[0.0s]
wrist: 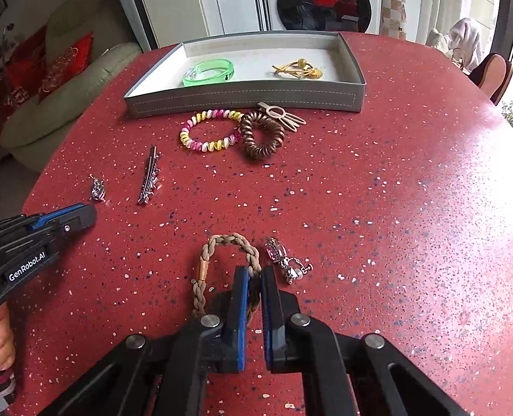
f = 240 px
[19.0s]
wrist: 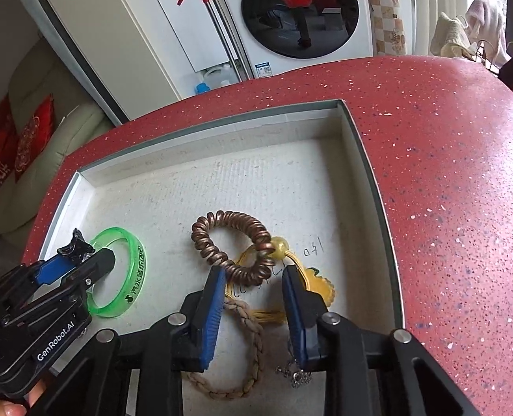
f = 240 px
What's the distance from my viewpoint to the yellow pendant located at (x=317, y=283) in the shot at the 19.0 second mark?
About 118 mm.
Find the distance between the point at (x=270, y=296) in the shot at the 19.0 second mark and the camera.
The depth is 130 mm.
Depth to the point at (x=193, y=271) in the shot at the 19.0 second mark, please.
Maybe 153 mm.
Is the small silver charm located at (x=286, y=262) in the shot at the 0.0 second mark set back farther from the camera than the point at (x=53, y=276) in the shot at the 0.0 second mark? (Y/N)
N
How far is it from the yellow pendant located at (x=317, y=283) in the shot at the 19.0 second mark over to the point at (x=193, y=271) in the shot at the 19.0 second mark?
approx 81 mm
